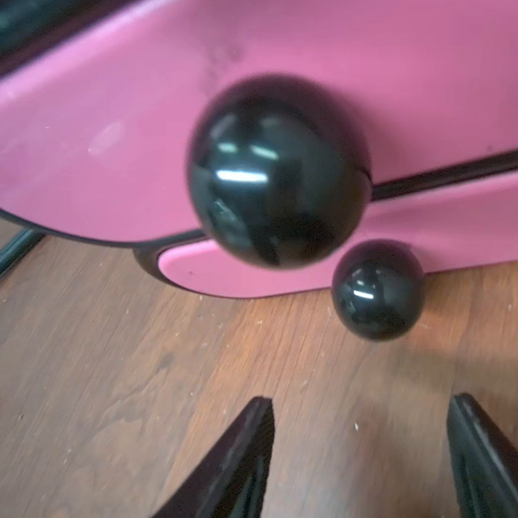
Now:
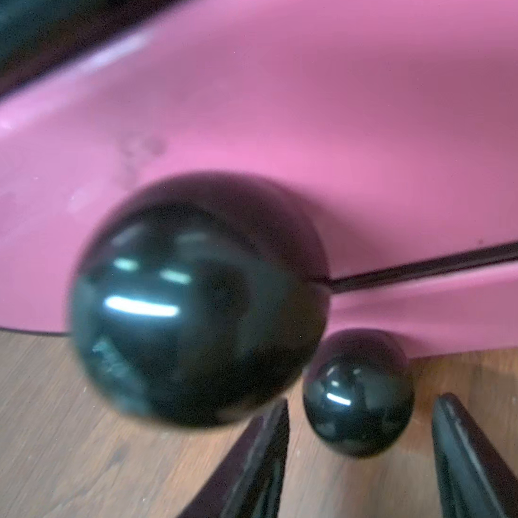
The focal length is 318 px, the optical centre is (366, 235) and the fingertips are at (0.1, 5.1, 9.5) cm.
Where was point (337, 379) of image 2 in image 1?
[361, 279]
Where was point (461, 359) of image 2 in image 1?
[466, 273]
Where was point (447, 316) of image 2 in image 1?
[457, 227]
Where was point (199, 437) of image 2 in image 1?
[236, 343]
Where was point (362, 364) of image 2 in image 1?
[383, 266]
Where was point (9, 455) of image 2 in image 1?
[68, 366]
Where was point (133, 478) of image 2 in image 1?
[180, 378]
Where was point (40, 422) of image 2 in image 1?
[91, 339]
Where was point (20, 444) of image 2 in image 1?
[75, 356]
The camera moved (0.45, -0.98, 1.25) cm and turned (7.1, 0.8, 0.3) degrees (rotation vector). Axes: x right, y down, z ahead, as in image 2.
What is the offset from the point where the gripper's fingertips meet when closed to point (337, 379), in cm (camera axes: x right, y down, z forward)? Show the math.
In image 1: (361, 279)
Lens distortion: small, but non-square pixels can throw off triangulation
Depth ≈ 7.8 cm
Right of the camera ≈ -0.7 cm
Down from the camera ≈ 3.3 cm
Offset = (right, down, depth) − fingertips = (-0.7, 3.3, 7.8) − (0.1, 5.1, 9.5) = (-0.8, -1.8, -1.7) cm
Between the fingers? no
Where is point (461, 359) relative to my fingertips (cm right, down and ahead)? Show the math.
In image 1: (466, 273)
Lens distortion: small, but non-square pixels can throw off triangulation
Depth ≈ 11.0 cm
Right of the camera ≈ 3.3 cm
Down from the camera ≈ 4.0 cm
Offset = (right, down, depth) − fingertips = (3.3, 4.0, 11.0) − (0.1, 5.1, 9.5) = (3.2, -1.1, 1.5) cm
Between the fingers? no
